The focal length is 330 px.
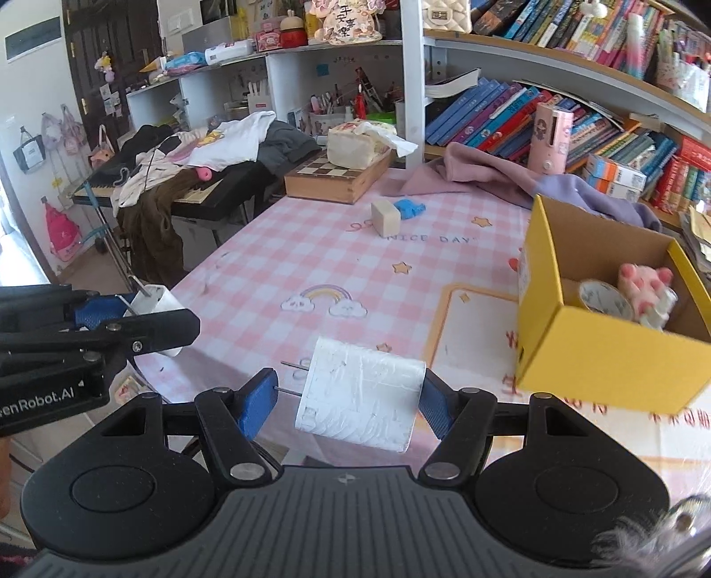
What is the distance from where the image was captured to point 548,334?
0.792ft

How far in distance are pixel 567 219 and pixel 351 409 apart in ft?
1.33

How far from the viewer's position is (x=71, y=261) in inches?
72.91

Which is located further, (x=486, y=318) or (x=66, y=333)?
(x=486, y=318)

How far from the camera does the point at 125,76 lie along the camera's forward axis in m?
1.23

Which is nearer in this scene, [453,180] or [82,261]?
[453,180]

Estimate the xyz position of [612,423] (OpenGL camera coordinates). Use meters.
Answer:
(0.284, -0.135, -0.247)

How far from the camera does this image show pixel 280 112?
856 millimetres

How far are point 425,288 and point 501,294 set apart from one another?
0.10 metres

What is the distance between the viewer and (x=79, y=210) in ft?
5.97

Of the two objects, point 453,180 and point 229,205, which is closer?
point 453,180

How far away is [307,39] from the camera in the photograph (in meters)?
0.67

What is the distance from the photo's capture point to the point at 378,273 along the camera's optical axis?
1.476 ft

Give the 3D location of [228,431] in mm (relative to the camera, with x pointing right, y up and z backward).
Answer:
(-27, -32, -71)

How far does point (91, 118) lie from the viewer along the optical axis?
1560mm

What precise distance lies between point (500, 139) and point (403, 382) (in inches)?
29.36

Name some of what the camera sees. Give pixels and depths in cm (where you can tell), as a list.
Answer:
- blue clip (409,208): 54.8 cm
- open yellow box (600,356): 22.9 cm
- tape roll (605,298): 34.6 cm
- wooden block (385,217): 49.2 cm
- pink pig toy (647,285)
- larger white charger (362,400): 12.5 cm

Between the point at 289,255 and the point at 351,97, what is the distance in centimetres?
67.0
